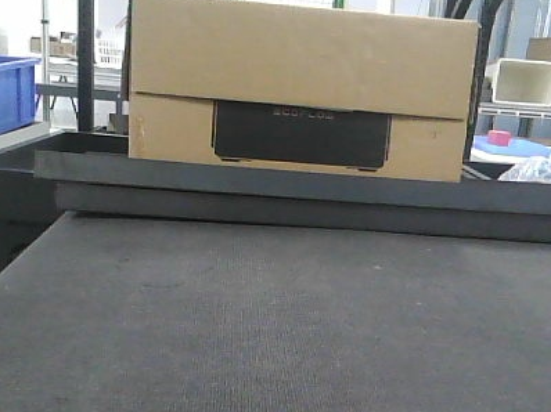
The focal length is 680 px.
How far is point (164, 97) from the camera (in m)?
0.966
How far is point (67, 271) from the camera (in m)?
0.713
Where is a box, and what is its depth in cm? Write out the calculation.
Position in the image: (248, 85)
Edges: (131, 73), (469, 104)
Apparent size = sqrt((469 - 131)**2 + (104 - 73)**2) = 339 px
Physical size ~ 47.7 cm
Depth = focal length * physical size / apparent size = 680 * 47.7 / 339 = 95.7 cm
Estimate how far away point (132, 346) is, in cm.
56.1
